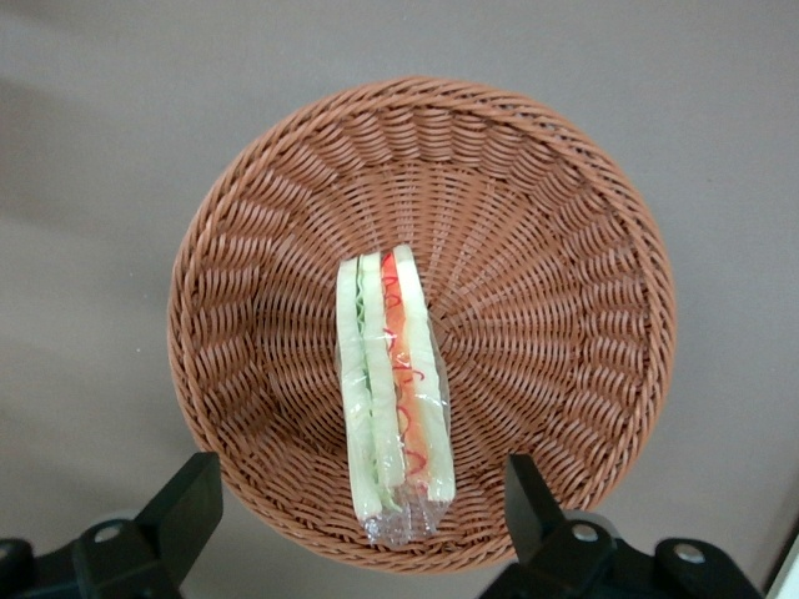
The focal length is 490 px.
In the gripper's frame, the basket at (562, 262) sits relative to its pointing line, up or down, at 5.5 centimetres up.
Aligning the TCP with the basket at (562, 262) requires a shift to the right.
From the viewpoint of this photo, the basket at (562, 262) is 31.4 centimetres away.
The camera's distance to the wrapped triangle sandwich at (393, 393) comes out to 24.1 centimetres.
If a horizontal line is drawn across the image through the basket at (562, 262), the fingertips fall below it.
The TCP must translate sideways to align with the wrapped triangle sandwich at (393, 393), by 0.8 centimetres to the right.
